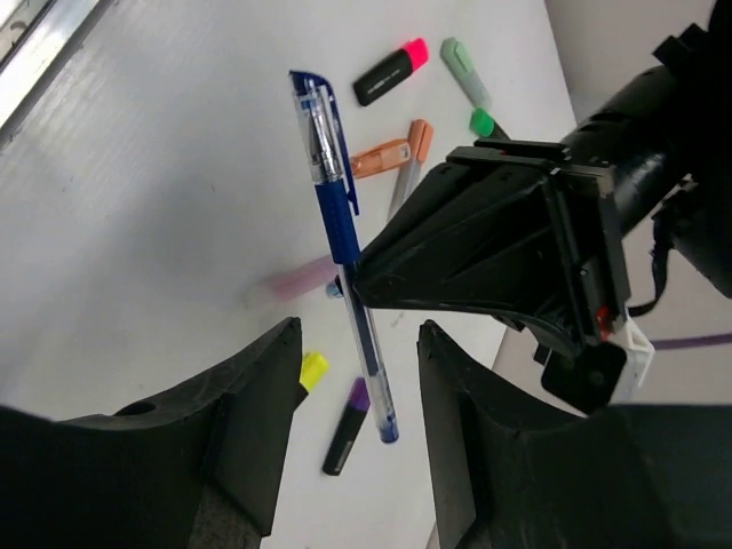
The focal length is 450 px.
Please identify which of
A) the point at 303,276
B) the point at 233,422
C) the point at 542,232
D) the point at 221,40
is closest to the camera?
the point at 233,422

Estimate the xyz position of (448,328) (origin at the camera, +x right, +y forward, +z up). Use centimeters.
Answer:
(10.1, 62.4, -8.0)

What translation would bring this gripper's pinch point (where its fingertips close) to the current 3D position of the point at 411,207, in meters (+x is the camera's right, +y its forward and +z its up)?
(0.020, 0.034, 0.045)

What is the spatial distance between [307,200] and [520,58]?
0.454m

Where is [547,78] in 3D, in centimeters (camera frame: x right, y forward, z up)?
(28.3, 73.7, 31.9)

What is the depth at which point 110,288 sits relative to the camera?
27.9cm

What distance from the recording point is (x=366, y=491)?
53.5cm

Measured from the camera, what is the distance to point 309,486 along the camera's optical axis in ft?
1.489

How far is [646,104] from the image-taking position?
210 mm

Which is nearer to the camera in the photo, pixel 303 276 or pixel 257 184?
pixel 257 184

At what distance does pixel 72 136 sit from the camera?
0.251 m

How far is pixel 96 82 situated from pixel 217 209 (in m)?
0.106

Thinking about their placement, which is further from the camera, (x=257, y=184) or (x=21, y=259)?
(x=257, y=184)

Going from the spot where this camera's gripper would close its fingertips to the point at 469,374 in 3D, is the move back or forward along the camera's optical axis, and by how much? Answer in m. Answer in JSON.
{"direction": "back", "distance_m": 0.054}

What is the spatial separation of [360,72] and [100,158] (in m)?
0.241

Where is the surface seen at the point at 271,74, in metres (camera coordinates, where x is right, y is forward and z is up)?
(-0.080, 0.341, 0.150)

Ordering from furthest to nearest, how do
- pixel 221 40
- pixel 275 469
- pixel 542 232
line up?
pixel 221 40
pixel 542 232
pixel 275 469

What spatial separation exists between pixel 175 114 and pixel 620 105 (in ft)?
0.861

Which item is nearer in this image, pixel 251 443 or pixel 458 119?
pixel 251 443

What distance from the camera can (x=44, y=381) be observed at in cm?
26.0

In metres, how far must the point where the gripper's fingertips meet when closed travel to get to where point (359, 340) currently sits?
0.024

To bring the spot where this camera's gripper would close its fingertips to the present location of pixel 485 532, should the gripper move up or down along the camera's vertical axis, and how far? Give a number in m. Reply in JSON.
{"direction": "down", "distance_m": 0.020}

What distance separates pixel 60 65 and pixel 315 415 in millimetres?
344

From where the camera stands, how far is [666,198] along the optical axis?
0.229 m

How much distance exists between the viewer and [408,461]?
0.599 meters

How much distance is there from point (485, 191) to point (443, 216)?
1.9 centimetres

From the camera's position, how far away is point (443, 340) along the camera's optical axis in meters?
0.120
